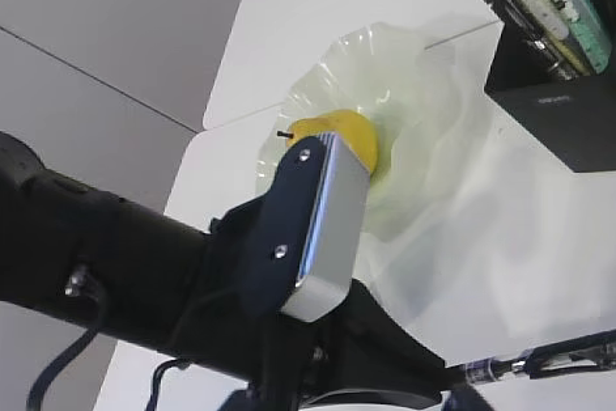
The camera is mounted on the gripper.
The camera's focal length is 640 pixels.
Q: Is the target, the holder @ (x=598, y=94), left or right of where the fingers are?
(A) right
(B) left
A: (A)
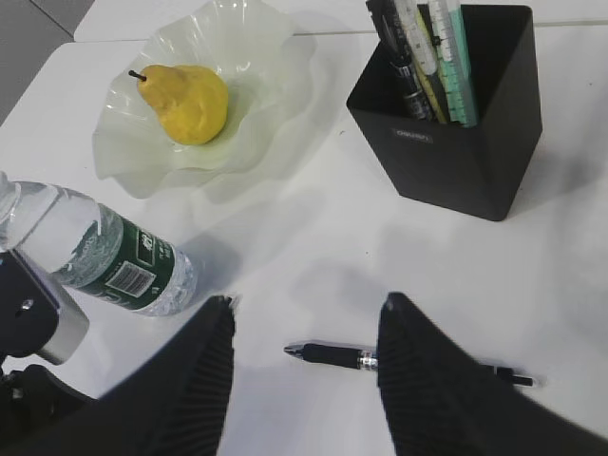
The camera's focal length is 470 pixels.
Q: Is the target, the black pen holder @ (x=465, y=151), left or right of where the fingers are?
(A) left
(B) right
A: (B)
